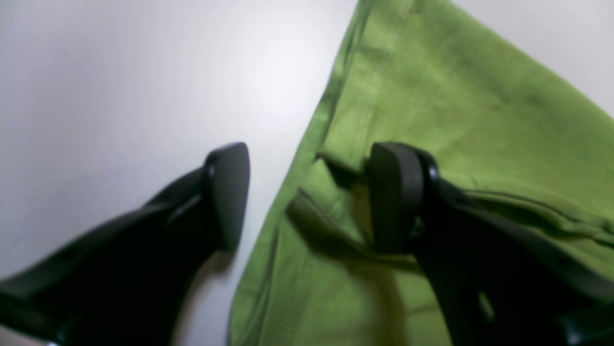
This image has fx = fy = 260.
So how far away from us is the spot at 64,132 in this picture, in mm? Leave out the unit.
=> 113
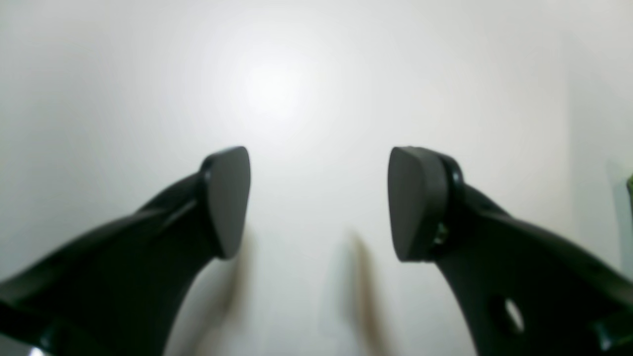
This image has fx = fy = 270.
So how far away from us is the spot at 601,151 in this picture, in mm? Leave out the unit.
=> 212
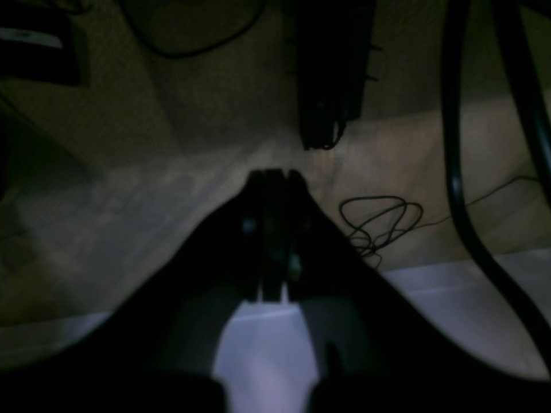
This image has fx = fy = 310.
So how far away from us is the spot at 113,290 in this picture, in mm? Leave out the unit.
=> 1004
